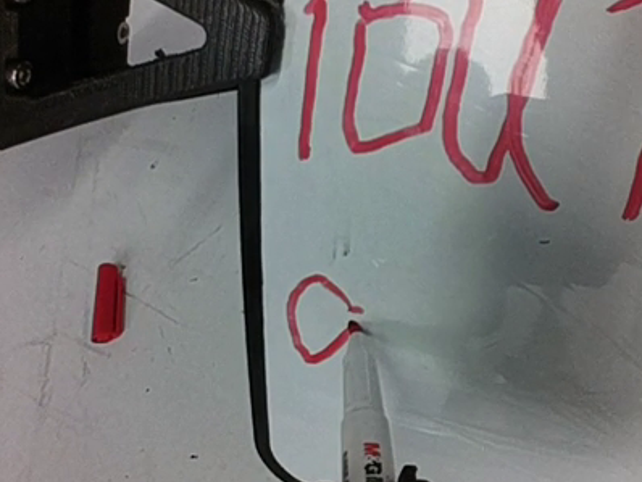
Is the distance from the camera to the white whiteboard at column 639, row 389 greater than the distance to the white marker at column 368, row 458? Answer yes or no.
yes
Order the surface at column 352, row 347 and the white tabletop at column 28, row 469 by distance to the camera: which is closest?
The surface at column 352, row 347, I think.
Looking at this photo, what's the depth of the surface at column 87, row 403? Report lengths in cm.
Its depth is about 25.5 centimetres.
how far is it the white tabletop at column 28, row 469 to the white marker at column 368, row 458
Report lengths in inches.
Looks like 9.2 inches.
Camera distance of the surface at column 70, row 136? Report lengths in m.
Roughly 0.355 metres.
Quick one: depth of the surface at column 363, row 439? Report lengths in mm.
I'd estimate 99 millimetres.
